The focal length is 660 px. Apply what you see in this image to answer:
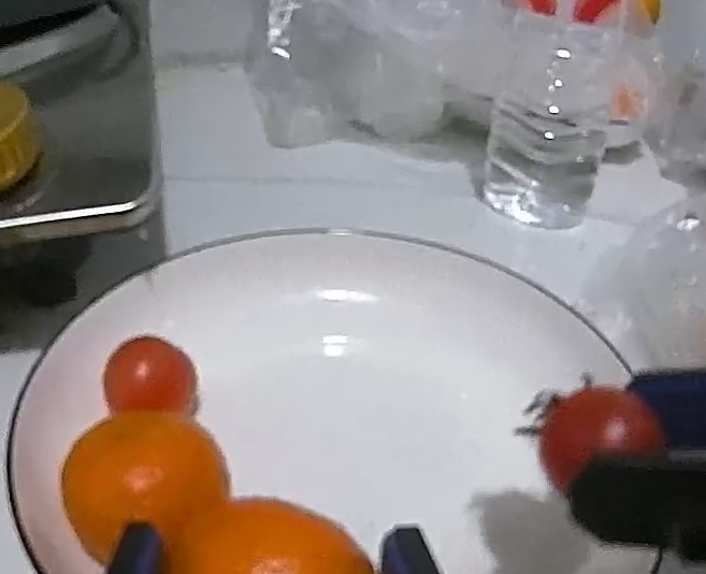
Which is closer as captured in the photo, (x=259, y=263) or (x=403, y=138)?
(x=259, y=263)

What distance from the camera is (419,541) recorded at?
11.1cm

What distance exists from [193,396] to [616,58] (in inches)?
10.12

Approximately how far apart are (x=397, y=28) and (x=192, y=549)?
12.03 inches

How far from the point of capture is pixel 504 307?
223mm

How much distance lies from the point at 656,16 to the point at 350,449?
0.555 meters

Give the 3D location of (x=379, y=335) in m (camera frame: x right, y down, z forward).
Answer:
(0.009, 0.017, 0.230)

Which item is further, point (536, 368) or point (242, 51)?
point (242, 51)

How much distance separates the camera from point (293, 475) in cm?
17.9

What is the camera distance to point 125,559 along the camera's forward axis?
0.098 m

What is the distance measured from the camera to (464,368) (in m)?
0.219

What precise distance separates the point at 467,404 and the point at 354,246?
0.231 ft

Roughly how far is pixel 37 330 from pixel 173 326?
0.067m

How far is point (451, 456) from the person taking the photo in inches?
7.49

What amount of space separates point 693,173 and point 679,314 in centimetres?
23.5

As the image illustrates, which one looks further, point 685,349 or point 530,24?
point 530,24

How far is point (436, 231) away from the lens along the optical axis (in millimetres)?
323

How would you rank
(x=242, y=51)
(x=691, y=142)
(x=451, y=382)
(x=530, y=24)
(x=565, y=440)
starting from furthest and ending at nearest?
(x=242, y=51) → (x=691, y=142) → (x=530, y=24) → (x=451, y=382) → (x=565, y=440)

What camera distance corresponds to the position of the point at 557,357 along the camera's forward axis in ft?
0.681

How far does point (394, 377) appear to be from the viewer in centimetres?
21.8

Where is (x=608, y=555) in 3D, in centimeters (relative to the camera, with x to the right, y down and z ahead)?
(6.7, 6.5, 14.8)

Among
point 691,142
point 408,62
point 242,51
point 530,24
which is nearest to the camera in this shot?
point 530,24

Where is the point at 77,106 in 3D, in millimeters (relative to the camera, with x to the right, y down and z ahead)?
(-101, -71, 227)
